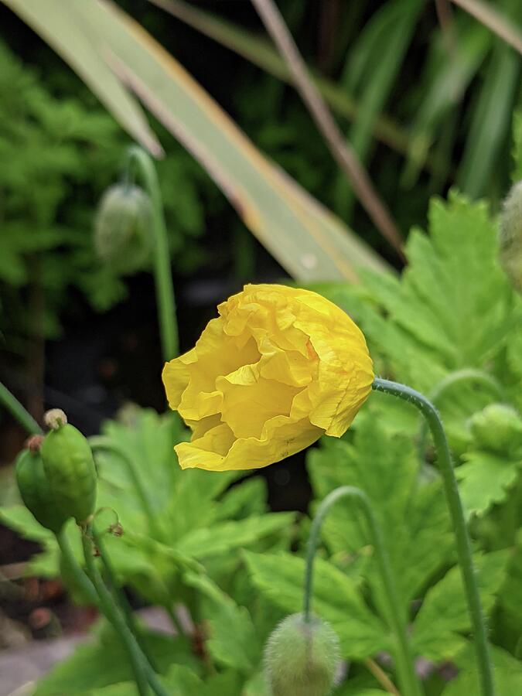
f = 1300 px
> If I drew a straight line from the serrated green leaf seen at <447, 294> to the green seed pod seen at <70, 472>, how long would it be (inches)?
~6.6 inches
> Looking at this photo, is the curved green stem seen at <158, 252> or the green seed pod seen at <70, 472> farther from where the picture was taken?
The curved green stem is further away.
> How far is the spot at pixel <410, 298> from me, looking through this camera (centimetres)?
41.2 centimetres from the camera.
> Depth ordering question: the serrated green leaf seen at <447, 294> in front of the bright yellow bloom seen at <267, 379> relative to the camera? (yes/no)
no
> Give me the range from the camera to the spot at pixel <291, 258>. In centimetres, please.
About 48.0 centimetres from the camera.
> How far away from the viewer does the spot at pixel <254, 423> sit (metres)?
Close to 0.280 metres.
